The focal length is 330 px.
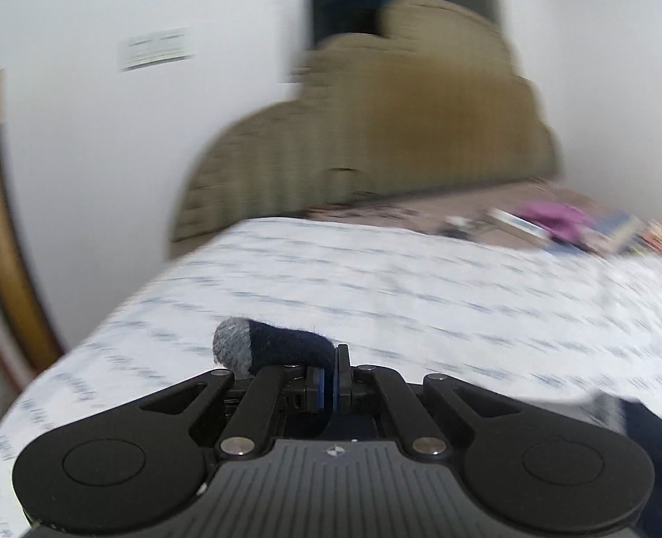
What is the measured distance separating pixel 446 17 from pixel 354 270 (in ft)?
3.515

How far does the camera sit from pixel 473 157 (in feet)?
3.926

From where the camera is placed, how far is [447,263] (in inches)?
21.22

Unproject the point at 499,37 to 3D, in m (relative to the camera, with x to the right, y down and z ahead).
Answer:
(0.740, -1.035, 1.040)

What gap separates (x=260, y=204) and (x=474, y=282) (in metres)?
0.592

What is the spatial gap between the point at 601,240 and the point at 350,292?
77.5 centimetres

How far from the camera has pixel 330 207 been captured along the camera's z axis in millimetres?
959

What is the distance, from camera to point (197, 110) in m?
0.725

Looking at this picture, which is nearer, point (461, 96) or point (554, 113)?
point (461, 96)

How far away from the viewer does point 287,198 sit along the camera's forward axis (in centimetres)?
89.2

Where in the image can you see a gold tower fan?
[1, 244]

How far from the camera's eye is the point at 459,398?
78mm

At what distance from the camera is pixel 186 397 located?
0.265 feet

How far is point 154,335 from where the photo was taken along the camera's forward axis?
1.246ft

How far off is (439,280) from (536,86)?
1.603m

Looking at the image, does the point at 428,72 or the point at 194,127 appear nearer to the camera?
the point at 194,127

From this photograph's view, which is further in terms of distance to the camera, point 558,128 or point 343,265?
point 558,128

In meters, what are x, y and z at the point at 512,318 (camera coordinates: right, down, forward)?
(0.250, 0.067, 0.400)
